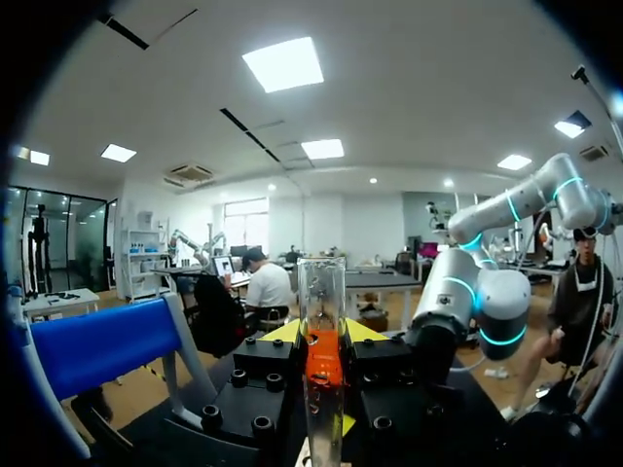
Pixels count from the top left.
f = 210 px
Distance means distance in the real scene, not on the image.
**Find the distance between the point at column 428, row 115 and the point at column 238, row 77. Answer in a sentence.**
From the point at column 428, row 115 to the point at column 238, row 77 it is 2.16 m.

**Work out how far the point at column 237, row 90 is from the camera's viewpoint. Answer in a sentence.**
The estimated depth of the point at column 237, row 90 from the camera is 1.52 m.

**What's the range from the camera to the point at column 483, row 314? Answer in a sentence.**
Along the camera's viewing axis, the point at column 483, row 314 is 0.25 m out.

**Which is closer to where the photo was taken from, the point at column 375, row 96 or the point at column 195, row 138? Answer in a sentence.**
In the depth comparison of the point at column 375, row 96 and the point at column 195, row 138, the closer one is the point at column 375, row 96.

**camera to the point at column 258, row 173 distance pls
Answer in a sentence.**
In camera coordinates, the point at column 258, row 173 has a depth of 3.90 m.

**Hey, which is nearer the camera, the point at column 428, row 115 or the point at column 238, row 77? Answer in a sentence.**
Of the point at column 428, row 115 and the point at column 238, row 77, the one in front from the camera's view is the point at column 238, row 77.

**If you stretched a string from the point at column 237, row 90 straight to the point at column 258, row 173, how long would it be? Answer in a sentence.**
The direct distance between the point at column 237, row 90 and the point at column 258, row 173 works out to 2.42 m.

